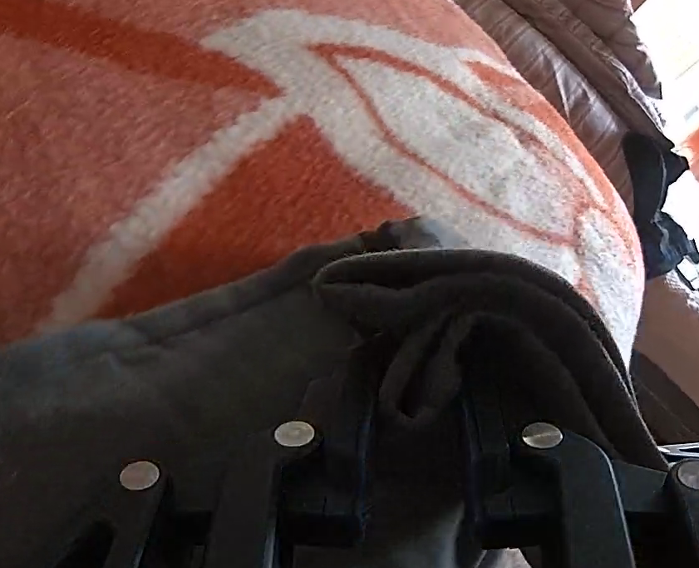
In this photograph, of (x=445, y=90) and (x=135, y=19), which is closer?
(x=135, y=19)

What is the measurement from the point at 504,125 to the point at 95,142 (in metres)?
0.400

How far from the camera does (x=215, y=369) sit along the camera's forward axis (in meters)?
0.183

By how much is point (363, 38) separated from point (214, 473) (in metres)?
0.400

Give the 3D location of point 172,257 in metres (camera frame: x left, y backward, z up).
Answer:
(0.080, -0.224, 0.010)

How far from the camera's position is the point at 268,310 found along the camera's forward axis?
0.210 metres

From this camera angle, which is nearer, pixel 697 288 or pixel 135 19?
pixel 135 19

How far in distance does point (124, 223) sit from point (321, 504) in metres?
0.179

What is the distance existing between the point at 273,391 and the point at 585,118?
3.272ft

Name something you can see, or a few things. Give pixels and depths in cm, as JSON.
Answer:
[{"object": "grey fleece pants", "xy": [110, 393], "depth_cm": 15.7}]

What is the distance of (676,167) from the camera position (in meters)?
1.040

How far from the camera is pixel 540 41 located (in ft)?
3.178

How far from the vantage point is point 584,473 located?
0.225 ft

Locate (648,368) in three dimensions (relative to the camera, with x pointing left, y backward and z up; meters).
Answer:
(-0.770, -1.181, -0.249)

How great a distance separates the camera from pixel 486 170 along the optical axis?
0.415 metres

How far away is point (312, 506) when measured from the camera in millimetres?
73

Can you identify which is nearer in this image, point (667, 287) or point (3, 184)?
point (3, 184)

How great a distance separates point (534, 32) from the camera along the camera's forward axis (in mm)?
992
